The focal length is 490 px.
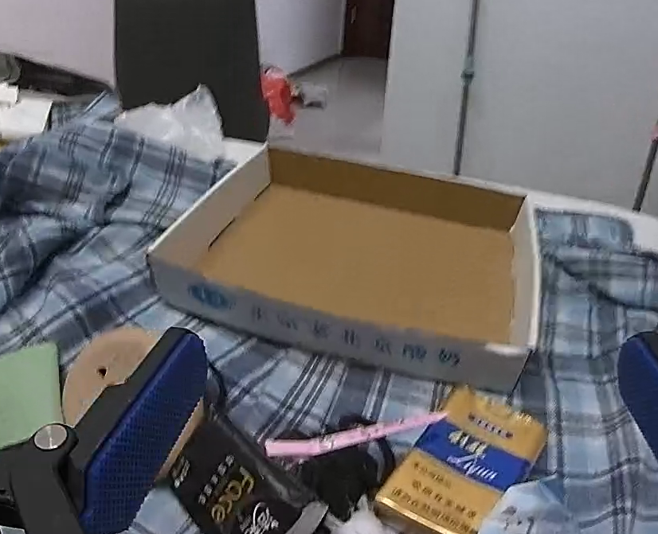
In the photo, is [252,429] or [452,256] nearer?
[252,429]

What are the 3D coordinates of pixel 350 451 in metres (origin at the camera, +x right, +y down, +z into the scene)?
(0.007, 0.083, 0.208)

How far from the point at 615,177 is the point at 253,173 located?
127.0 centimetres

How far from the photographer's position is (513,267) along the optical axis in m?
0.367

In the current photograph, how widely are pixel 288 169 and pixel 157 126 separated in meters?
0.153

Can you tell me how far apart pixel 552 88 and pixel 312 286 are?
1203mm

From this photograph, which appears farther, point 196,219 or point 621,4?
point 621,4

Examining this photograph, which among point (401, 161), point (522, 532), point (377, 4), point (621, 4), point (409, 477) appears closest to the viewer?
point (522, 532)

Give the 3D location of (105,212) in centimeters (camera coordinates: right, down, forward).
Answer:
(-19.1, -3.9, 38.4)

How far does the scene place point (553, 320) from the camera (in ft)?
1.055

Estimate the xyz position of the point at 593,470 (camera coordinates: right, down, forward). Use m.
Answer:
(0.135, 0.116, 0.220)

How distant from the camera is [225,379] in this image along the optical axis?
27.7 centimetres

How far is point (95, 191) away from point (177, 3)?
0.775 meters

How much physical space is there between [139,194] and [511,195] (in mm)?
318

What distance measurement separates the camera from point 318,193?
17.50 inches

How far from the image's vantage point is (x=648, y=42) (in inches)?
40.47

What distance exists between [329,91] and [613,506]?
3.353 meters

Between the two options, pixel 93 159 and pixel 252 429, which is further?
pixel 93 159

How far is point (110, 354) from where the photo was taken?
237 millimetres

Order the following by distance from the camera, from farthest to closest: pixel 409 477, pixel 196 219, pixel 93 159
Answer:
pixel 93 159
pixel 196 219
pixel 409 477

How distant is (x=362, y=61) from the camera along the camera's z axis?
4006 mm

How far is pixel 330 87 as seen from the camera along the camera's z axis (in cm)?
334.2

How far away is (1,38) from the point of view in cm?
130.4
